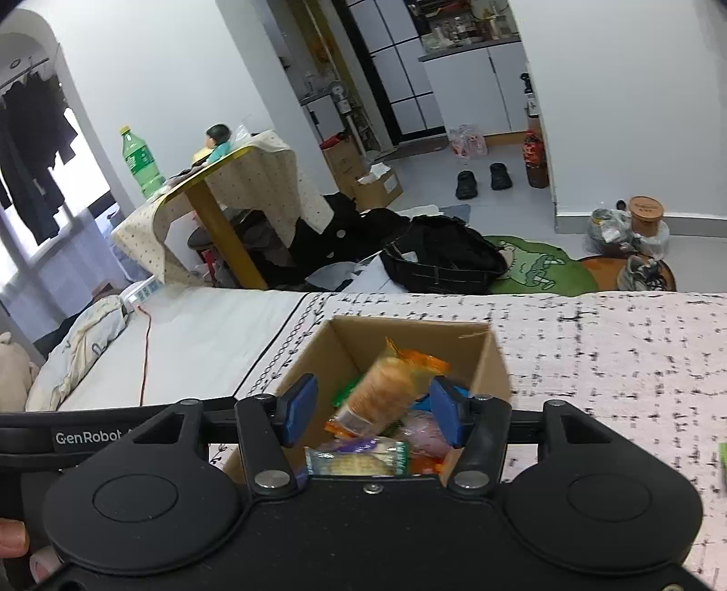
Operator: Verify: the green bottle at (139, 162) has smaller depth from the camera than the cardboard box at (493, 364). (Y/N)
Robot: N.
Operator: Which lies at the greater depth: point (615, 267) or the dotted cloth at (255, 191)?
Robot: The dotted cloth at (255, 191).
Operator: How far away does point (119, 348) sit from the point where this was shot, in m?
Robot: 0.736 metres.
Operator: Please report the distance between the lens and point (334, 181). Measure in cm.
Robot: 180.7 centimetres.
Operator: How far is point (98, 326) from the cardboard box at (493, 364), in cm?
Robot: 107.4 centimetres.
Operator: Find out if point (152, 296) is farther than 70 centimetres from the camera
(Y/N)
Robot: Y.
